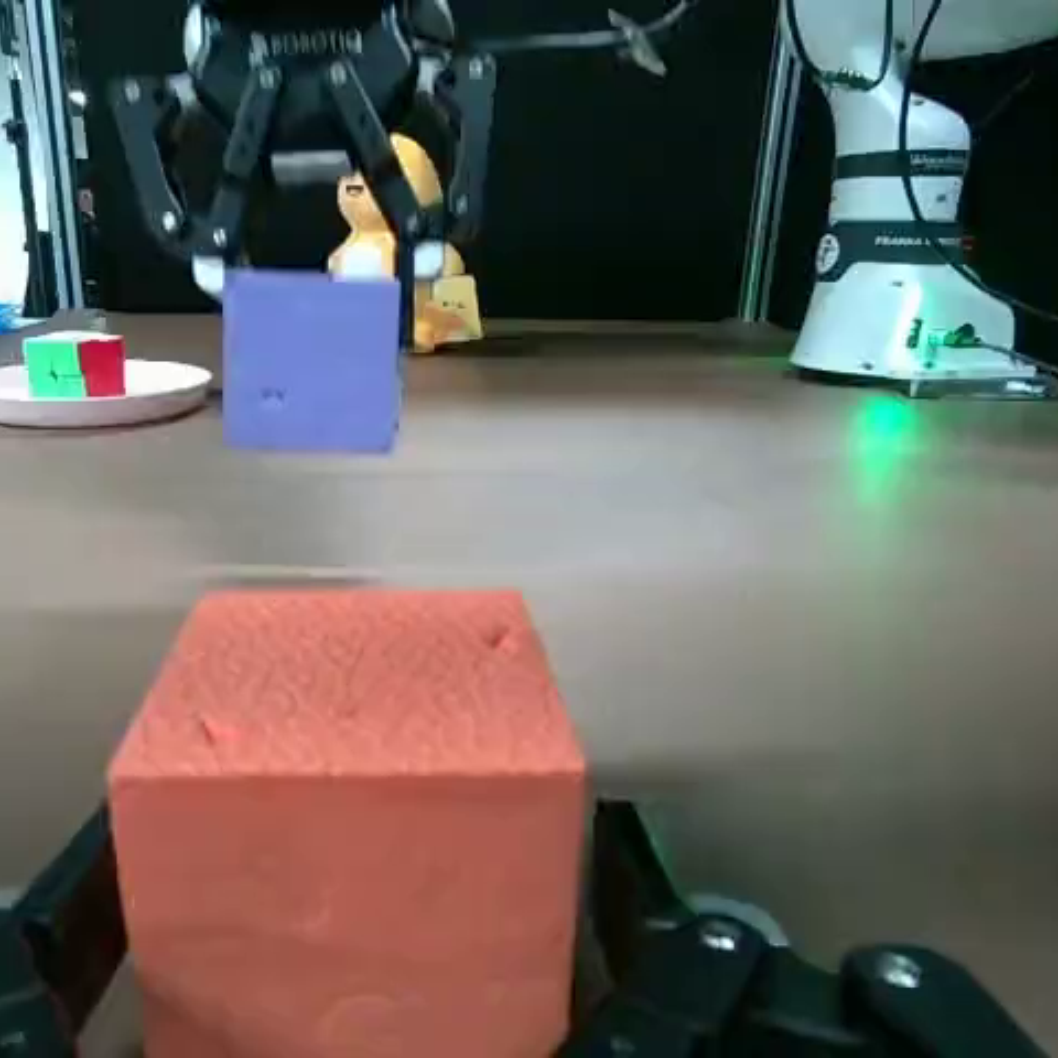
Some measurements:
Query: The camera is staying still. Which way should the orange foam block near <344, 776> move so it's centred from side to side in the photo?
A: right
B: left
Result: A
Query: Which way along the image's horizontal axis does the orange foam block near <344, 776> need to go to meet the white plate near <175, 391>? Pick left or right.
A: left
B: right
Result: A
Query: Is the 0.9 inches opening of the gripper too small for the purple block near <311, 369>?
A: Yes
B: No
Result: A
